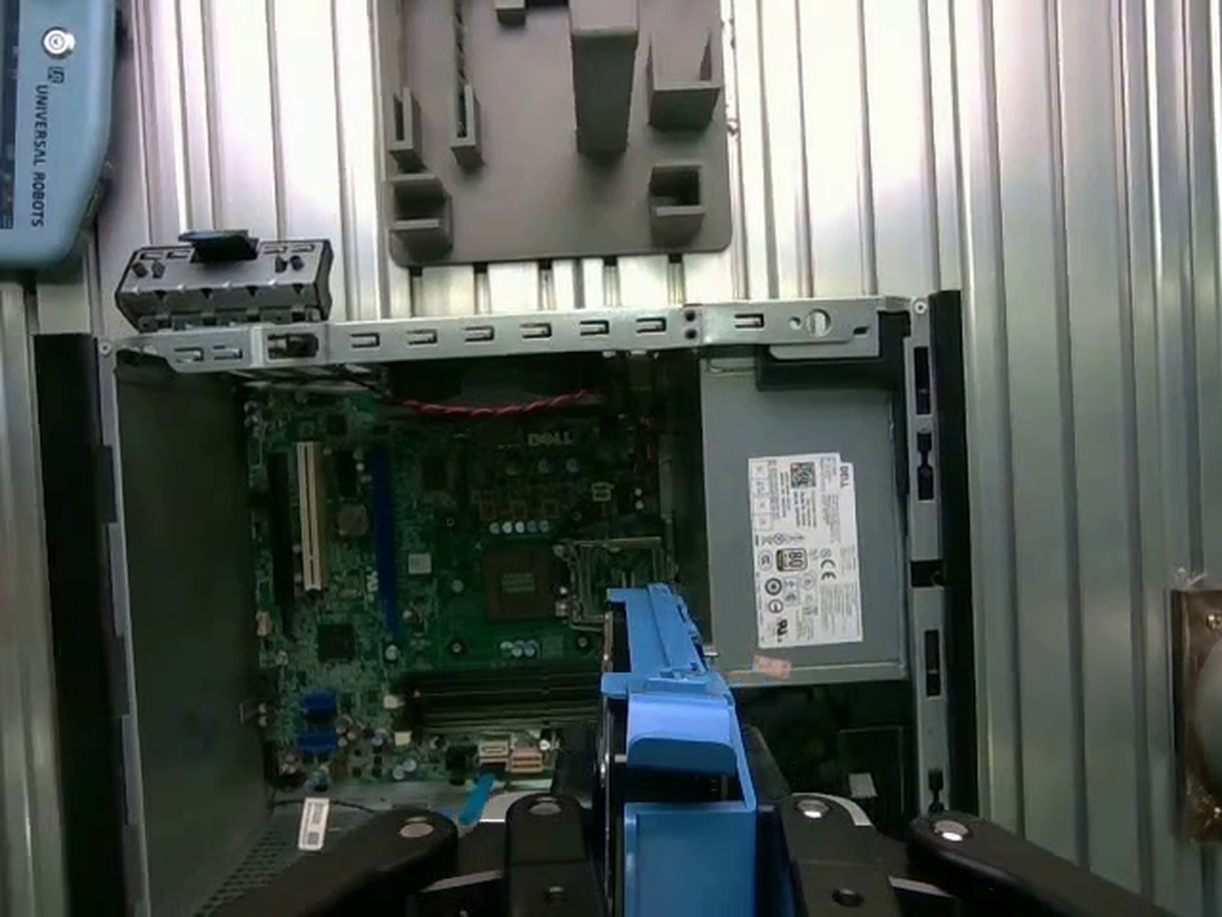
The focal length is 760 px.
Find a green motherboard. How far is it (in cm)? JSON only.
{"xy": [440, 554], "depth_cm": 44.5}
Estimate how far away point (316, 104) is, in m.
0.455
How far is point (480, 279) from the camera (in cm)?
46.1
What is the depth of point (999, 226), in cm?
46.1
